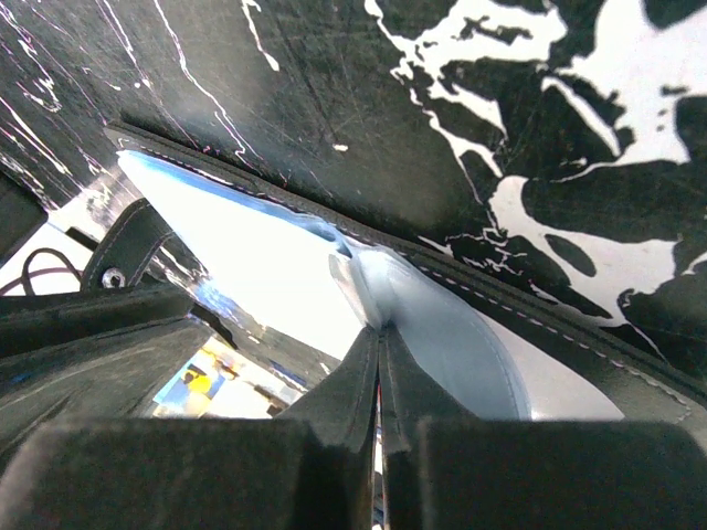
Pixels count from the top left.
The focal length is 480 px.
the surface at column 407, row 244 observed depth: 9.9 cm
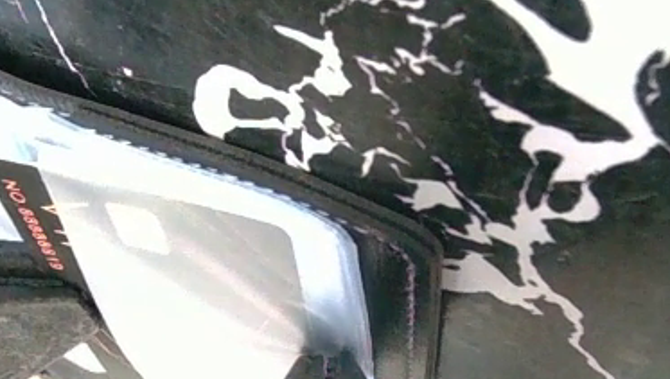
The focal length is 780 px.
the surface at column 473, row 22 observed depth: 7.0 cm
